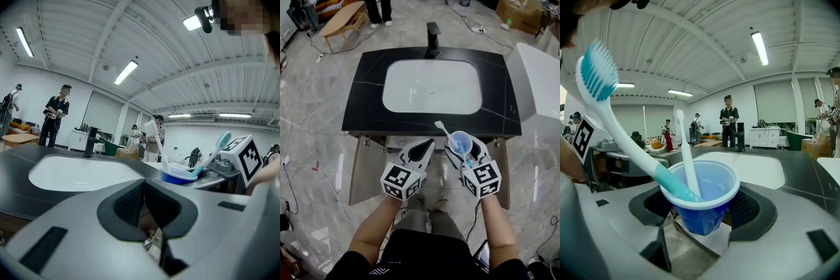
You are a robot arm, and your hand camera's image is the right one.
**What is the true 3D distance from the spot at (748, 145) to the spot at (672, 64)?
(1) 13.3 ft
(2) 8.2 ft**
1

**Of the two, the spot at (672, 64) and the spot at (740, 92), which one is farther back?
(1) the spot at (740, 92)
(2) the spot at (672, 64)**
1

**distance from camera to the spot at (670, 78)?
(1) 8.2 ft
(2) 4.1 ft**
1

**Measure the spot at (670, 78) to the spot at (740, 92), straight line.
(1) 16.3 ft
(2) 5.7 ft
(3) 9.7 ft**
3

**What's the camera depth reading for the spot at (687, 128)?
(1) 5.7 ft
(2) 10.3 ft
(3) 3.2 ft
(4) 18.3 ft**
4

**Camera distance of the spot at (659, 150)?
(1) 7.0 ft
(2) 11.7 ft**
2

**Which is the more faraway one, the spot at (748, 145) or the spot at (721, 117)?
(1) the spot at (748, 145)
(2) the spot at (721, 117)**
1

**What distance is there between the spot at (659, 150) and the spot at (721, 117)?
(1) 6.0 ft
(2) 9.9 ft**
2

